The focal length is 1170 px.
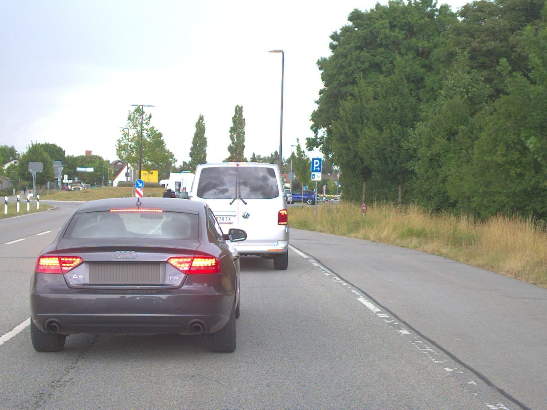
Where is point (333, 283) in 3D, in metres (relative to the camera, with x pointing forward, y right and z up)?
(18.82, 0.96, -1.24)

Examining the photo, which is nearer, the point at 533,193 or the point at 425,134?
the point at 533,193

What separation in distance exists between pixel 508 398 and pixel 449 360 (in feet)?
5.94

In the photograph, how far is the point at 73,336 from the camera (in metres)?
9.67

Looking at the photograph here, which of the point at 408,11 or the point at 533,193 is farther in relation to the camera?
the point at 408,11

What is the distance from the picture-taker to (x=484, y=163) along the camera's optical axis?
136ft

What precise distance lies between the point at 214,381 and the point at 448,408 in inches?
77.7

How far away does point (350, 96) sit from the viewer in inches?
2984

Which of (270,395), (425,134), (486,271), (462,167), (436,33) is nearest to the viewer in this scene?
(270,395)

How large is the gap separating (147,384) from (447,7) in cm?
6909

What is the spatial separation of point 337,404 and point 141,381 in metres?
1.76

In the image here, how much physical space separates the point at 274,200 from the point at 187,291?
36.4ft

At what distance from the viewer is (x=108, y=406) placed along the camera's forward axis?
8147mm

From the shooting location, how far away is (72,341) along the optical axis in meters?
10.5

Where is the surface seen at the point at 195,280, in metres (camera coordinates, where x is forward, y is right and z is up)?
(9.63, -0.64, -0.62)

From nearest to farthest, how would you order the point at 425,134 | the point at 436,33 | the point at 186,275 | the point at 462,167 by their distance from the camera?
the point at 186,275 < the point at 462,167 < the point at 425,134 < the point at 436,33

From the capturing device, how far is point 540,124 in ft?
116

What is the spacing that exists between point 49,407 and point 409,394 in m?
2.63

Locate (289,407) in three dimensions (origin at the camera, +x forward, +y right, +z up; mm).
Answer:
(8182, 112, -1407)

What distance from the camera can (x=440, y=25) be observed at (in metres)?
74.4

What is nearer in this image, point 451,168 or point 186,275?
point 186,275

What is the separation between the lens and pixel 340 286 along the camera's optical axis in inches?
712

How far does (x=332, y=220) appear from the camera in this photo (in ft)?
154
